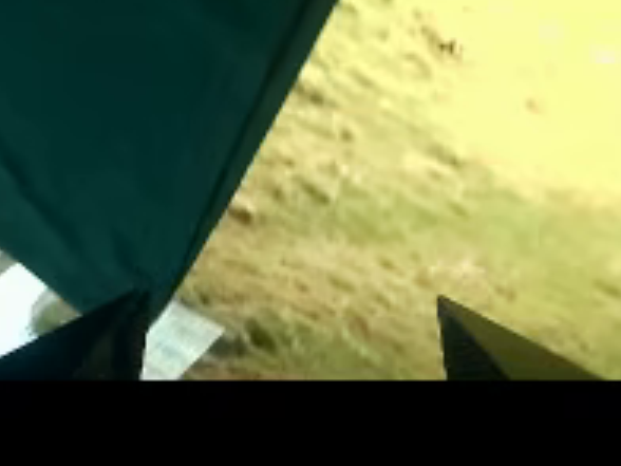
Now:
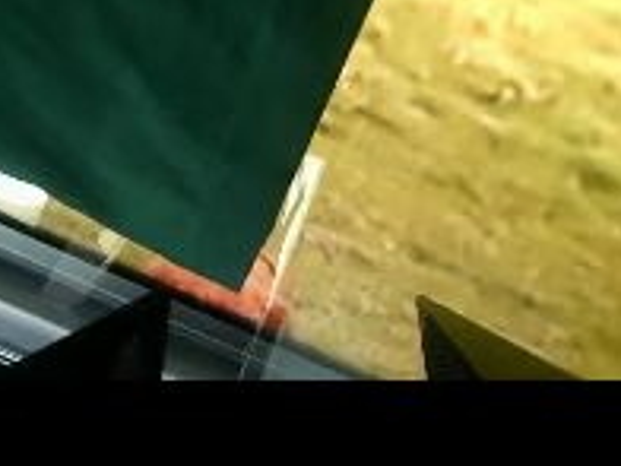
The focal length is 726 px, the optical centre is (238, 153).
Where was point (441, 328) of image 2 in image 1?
on the gripper
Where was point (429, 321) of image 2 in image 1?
on the gripper
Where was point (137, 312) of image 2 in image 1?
on the gripper
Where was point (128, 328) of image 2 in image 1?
on the gripper
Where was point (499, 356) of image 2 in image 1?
on the gripper
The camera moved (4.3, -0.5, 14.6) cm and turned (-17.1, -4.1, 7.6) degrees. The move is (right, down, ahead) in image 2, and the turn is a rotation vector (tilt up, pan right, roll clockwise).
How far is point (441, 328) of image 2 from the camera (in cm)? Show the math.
Match in image 1: it moves with the camera, so can't triangulate
Depth ~ 14.3 cm
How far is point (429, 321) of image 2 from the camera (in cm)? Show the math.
Match in image 1: it moves with the camera, so can't triangulate
Depth ~ 15.1 cm
